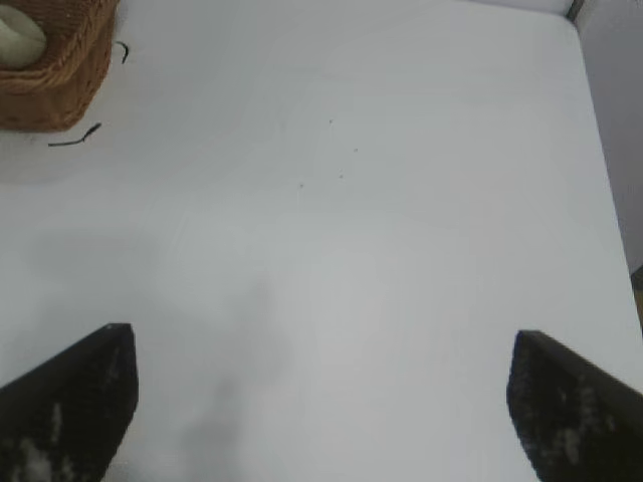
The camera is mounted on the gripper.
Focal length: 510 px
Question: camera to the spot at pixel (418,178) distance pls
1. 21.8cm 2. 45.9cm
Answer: 2.

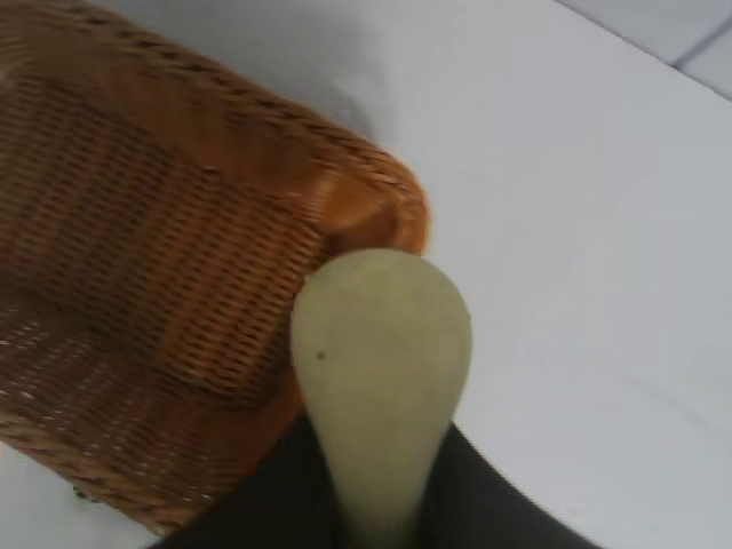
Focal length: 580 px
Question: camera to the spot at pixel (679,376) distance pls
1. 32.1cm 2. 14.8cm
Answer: 1.

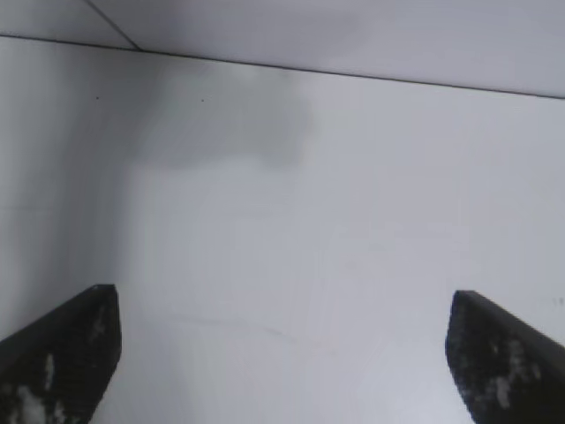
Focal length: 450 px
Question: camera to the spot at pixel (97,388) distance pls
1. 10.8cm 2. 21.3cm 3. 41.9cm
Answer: 1.

